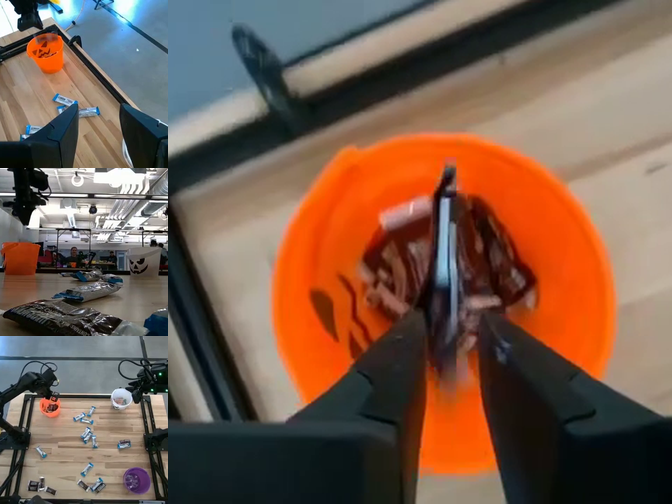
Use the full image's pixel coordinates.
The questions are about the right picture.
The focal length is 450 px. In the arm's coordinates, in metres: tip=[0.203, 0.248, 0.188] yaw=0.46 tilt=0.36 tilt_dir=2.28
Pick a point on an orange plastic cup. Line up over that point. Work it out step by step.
Orange plastic cup: pixel (578, 266)
Where the gripper would land: (457, 283)
Offset right in the image ≈ 0.052 m
Offset up in the image ≈ 0.014 m
Image right, in the arm's axes = (cos(yaw), sin(yaw)) = (cos(0.46), sin(0.46)) = (0.896, 0.444)
Image up, in the arm's axes = (-sin(yaw), cos(yaw)) = (-0.444, 0.896)
Move = offset right × image right + offset up × image up = 0.052 × (0.896, 0.444) + 0.014 × (-0.444, 0.896) = (0.040, 0.036) m
New position = tip + move = (0.203, 0.248) + (0.040, 0.036) = (0.243, 0.284) m
Length of the move = √(0.040² + 0.036²) = 0.054 m
Lined up already (within 0.02 m)? 0.054 ≥ 0.02, so no
